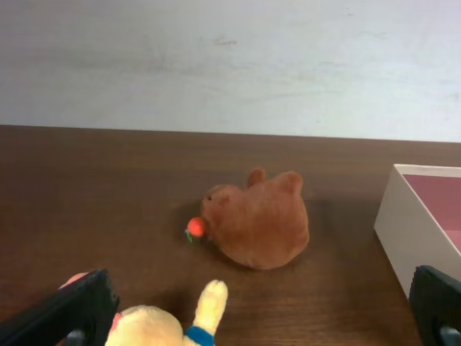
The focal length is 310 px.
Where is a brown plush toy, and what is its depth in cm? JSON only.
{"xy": [253, 220], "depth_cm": 29.8}
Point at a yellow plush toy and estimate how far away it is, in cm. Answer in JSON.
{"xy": [148, 327], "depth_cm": 19.8}
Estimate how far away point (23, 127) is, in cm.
58.8
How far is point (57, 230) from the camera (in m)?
0.354
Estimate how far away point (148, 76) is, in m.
0.563
